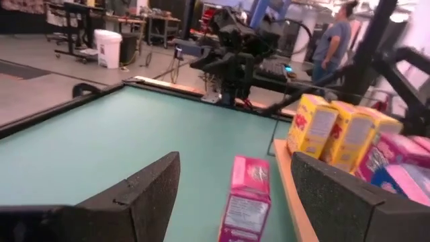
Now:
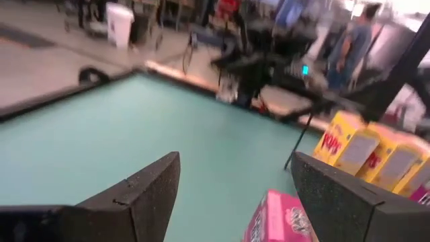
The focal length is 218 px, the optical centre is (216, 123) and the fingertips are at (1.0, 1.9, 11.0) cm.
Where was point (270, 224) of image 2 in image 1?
[233, 177]
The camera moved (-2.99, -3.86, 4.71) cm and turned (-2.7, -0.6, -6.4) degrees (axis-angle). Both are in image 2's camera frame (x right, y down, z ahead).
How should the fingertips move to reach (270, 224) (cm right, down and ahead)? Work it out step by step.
In image 1: (233, 177)
Lens distortion: small
Corrected for the turn = (233, 177) rotated by (2.7, 0.6, 6.4) degrees = (230, 168)
Disparity in y = 168 - 224 = -56 px
Pixels from centre = 168 - 123 = 45 px
Depth = (focal length * move down - pixels from centre * move ahead) / disparity = (218 * (-3.86) - 45 * 4.71) / (-56) = (-841.48 - 211.95) / (-56) = -1053.43 / (-56) = 18.8 cm
Right of the camera = (x - centre x) * depth / focal length = (270 - 216) * 18.8 / 218 = 4.7 cm
Down from the camera = (y - centre y) * depth / focal length = (224 - 123) * 18.8 / 218 = 8.7 cm
From the fingertips = (right, down, depth) - fingertips = (4.7, 8.7, 18.8) - (1.0, 1.9, 11.0) = (3.7, 6.8, 7.8) cm
Between the fingers? no
